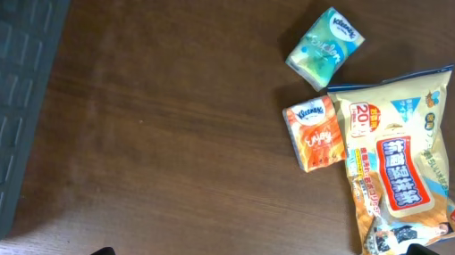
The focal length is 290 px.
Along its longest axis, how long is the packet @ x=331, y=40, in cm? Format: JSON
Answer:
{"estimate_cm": 7.6}
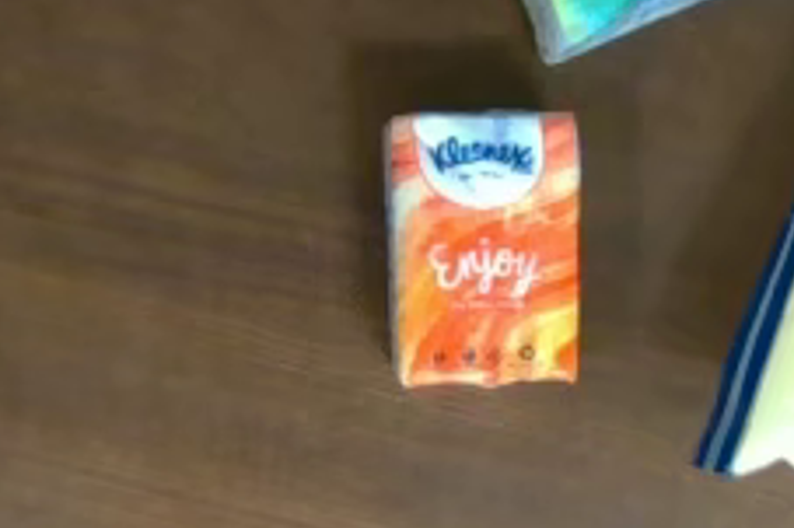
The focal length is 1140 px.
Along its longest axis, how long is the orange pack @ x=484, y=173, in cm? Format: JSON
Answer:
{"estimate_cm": 7.3}
